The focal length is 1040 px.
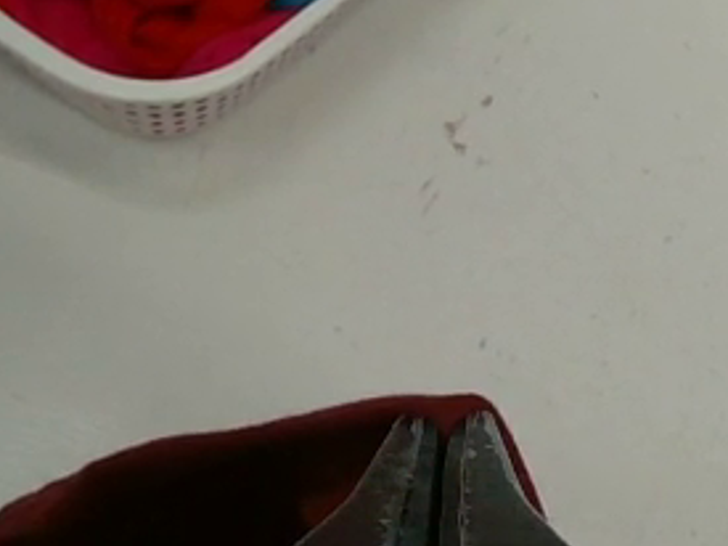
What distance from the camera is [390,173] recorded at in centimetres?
58.3

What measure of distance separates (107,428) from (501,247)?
0.741 feet

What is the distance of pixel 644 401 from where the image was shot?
55.4cm

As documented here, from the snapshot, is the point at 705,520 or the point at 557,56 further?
the point at 557,56

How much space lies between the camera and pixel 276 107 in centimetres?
58.9

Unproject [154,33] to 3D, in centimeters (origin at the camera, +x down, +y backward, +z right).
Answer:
(-11.4, -50.6, -9.8)

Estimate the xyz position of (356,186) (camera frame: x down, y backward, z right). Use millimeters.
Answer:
(-48, -577, -3)

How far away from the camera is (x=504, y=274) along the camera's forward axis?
1.870ft

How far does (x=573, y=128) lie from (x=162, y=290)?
256 mm

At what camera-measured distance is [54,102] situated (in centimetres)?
57.1

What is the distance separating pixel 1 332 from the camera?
1.714ft

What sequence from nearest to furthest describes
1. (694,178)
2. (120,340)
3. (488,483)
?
1. (488,483)
2. (120,340)
3. (694,178)

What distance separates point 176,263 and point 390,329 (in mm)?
115

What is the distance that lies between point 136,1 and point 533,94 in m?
0.236

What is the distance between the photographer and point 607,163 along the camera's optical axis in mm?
607

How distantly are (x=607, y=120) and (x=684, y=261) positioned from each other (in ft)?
0.325

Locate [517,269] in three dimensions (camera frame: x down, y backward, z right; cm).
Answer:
(-0.2, -57.2, 8.6)

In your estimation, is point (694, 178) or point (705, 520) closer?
point (705, 520)

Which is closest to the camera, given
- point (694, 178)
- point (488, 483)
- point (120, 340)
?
point (488, 483)

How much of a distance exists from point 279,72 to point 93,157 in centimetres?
11.2

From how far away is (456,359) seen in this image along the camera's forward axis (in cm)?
54.8

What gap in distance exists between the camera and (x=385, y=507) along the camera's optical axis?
0.350 feet

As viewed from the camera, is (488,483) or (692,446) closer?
(488,483)
